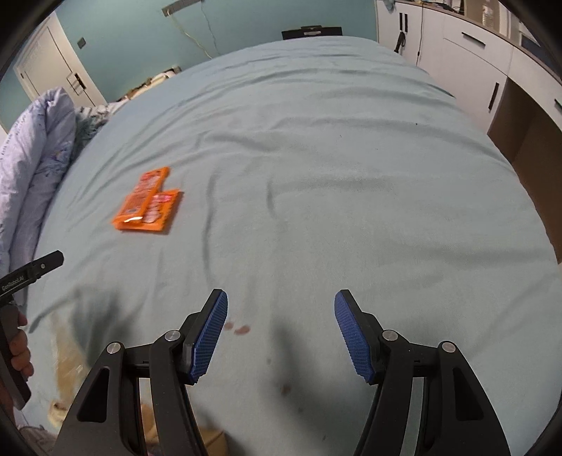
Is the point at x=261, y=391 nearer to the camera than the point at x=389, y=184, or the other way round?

The point at x=261, y=391

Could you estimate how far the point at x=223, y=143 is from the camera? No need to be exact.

30 cm

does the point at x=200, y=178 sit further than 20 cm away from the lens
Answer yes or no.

Yes

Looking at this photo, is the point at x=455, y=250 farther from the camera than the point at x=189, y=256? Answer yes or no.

No

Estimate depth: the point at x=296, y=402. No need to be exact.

14 cm

